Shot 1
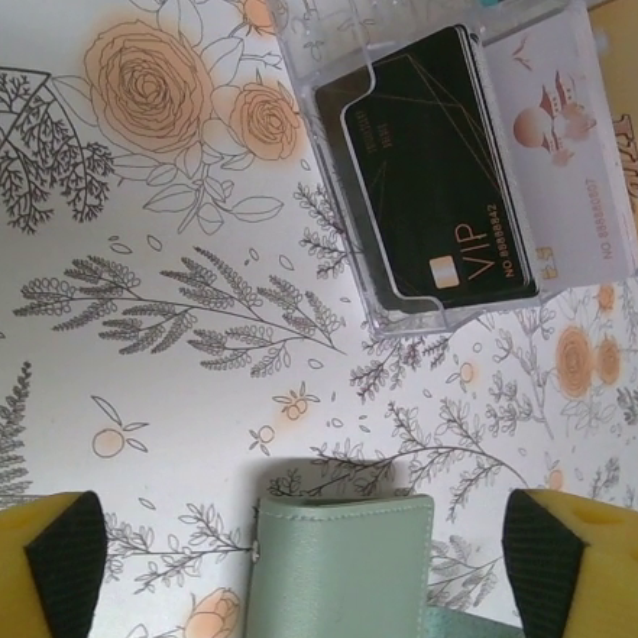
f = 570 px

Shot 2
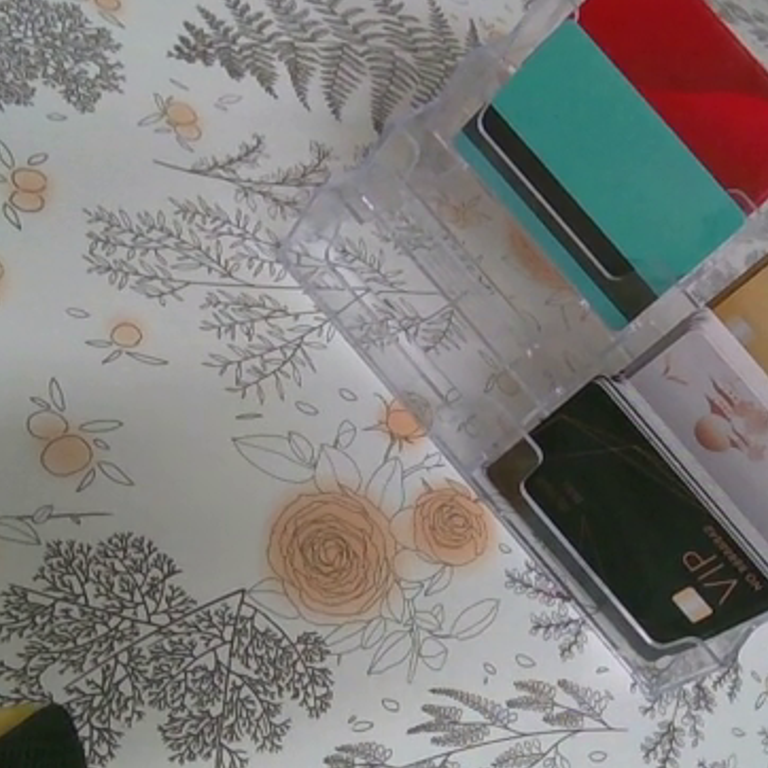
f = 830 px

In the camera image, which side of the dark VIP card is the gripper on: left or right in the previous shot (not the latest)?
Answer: Left.
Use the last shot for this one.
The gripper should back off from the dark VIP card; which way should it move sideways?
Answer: Left.
